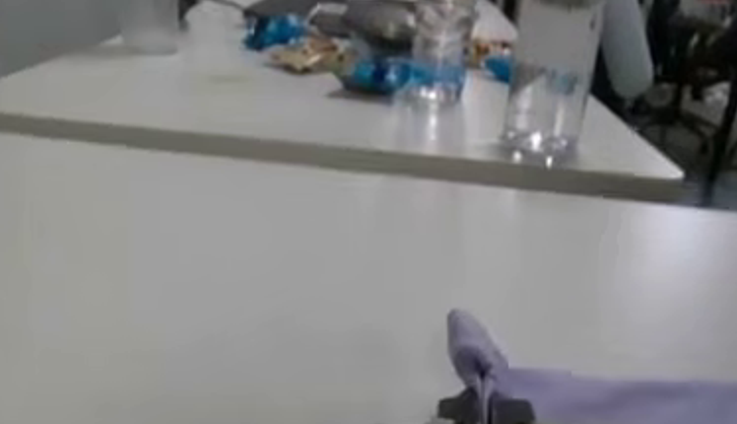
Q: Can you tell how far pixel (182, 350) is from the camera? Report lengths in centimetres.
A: ~26.9cm
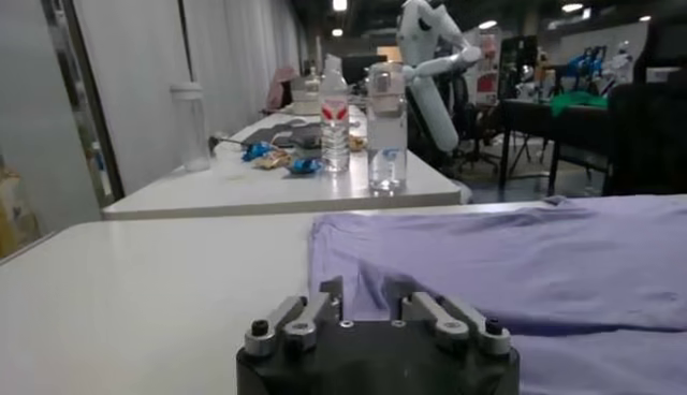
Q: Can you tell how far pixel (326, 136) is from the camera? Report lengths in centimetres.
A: ~73.0cm
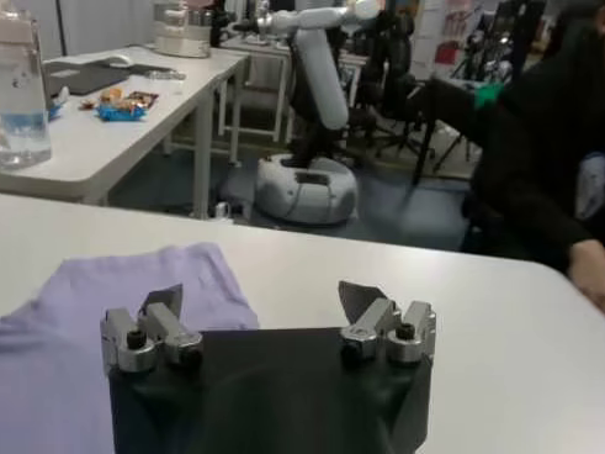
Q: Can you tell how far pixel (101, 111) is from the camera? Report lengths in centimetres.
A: ~80.2cm
